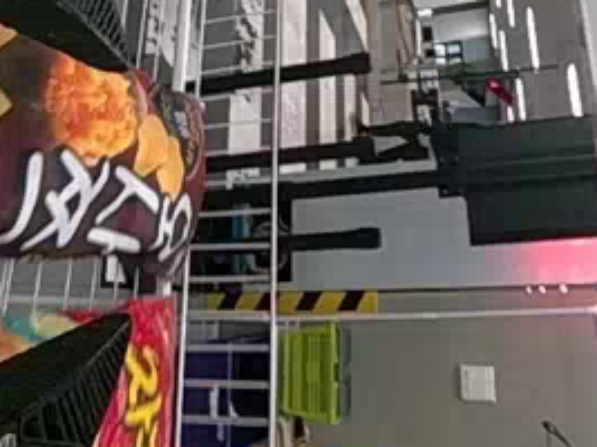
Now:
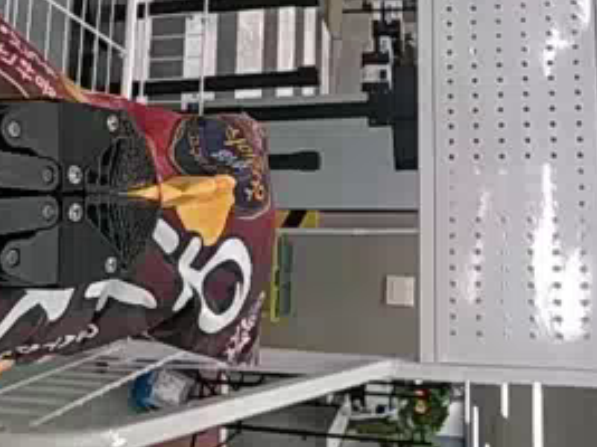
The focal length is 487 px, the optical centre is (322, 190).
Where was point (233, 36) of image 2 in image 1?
[276, 111]
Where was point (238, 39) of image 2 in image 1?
[280, 113]
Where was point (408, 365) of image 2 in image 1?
out of view
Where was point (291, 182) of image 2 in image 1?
[350, 262]
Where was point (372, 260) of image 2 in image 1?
[442, 348]
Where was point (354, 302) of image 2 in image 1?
[424, 399]
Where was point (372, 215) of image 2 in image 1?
[437, 295]
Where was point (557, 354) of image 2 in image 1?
out of view
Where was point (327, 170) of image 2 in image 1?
[389, 249]
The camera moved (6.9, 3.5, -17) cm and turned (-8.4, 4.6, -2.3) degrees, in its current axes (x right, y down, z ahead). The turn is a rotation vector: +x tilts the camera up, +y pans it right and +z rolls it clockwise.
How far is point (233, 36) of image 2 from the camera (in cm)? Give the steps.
Match in image 1: (276, 111)
Lens distortion: small
Without the rotation = (276, 111) rotated by (8.4, -4.6, 2.3) degrees = (239, 31)
Shift in x = 239 - 233 = 6 px, too small to triangulate
Estimated depth ~ 335.2 cm
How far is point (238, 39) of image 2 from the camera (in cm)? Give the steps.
Match in image 1: (280, 113)
Lens distortion: small
Without the rotation = (280, 113) rotated by (8.4, -4.6, 2.3) degrees = (243, 34)
Shift in x = 243 - 238 = 5 px, too small to triangulate
Estimated depth ~ 341.2 cm
